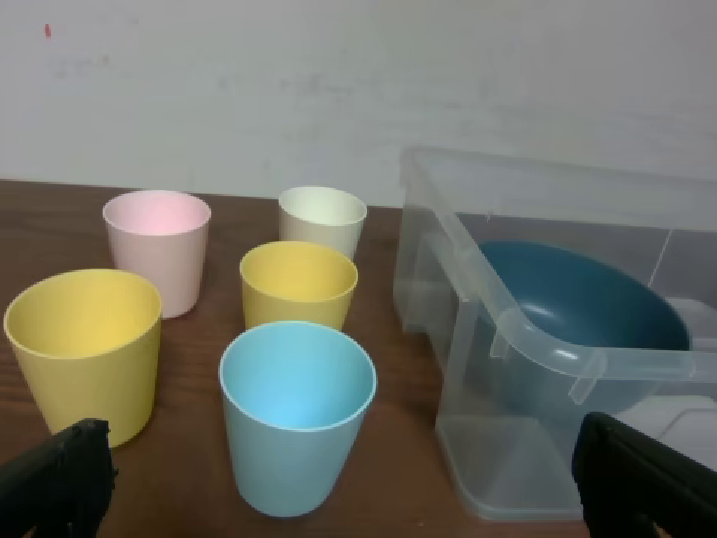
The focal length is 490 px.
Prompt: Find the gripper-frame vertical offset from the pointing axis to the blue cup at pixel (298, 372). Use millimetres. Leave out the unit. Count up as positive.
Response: -102

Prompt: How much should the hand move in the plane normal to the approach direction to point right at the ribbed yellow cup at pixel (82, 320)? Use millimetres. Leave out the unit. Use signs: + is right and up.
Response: [-151, -84]

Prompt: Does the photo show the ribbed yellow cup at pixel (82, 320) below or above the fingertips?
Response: above

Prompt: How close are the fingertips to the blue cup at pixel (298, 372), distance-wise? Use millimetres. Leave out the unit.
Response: 184

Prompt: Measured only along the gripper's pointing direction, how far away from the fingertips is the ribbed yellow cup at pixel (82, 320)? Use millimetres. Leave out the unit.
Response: 178

